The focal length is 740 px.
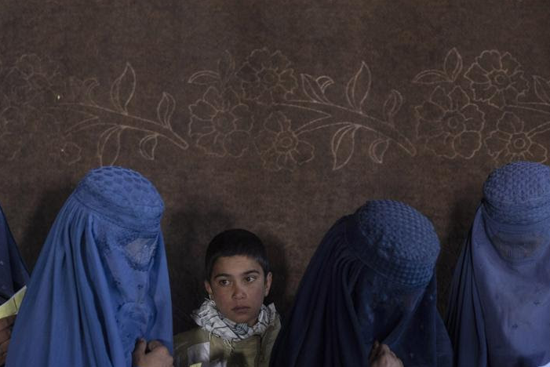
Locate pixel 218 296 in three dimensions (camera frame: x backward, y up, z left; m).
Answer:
(-2.69, -0.41, 0.21)

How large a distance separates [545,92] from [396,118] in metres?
0.65

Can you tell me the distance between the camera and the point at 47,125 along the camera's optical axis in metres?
3.10

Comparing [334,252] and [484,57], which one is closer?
[334,252]

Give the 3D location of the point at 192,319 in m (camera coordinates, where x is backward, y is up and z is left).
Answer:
(-2.92, -0.54, 0.33)

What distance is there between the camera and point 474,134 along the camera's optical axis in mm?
3169

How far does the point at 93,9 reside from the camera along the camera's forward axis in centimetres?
315

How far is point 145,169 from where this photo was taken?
3.09 metres

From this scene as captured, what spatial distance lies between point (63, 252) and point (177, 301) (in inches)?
41.0

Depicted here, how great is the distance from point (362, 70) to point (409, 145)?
1.24ft

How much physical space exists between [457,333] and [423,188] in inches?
28.1

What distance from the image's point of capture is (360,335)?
2.17 m

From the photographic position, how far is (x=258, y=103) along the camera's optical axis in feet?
10.3

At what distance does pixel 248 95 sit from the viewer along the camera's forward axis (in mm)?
3143

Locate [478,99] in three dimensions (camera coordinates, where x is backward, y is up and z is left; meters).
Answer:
(-3.18, 0.36, -0.87)

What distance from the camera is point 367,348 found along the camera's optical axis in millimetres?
2331

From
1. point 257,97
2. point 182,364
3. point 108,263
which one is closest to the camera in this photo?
point 108,263

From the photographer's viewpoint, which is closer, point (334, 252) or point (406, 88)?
point (334, 252)

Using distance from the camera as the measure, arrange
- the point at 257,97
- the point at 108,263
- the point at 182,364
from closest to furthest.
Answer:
1. the point at 108,263
2. the point at 182,364
3. the point at 257,97

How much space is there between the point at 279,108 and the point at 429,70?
0.66 meters

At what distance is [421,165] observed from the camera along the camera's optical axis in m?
3.16

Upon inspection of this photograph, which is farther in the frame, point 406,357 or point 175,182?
point 175,182

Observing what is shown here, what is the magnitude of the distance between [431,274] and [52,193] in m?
1.64
